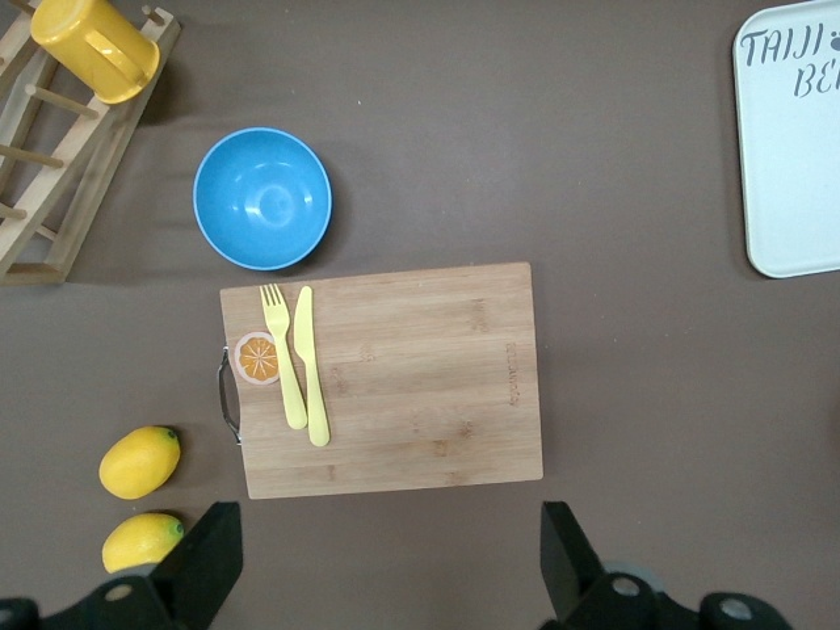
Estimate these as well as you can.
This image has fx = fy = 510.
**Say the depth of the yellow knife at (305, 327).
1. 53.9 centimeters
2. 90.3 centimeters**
1. 53.9 centimeters

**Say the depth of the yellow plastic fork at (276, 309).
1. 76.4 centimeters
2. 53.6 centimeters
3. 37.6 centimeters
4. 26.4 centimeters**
2. 53.6 centimeters

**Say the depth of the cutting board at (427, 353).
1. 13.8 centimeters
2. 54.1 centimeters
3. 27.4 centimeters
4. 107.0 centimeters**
2. 54.1 centimeters

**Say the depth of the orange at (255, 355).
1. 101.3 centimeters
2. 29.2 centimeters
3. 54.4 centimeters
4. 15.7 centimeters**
3. 54.4 centimeters

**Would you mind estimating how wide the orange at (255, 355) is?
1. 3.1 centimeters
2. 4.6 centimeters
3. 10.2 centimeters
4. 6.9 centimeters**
2. 4.6 centimeters

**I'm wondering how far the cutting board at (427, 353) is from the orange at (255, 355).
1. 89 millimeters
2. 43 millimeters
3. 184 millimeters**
3. 184 millimeters

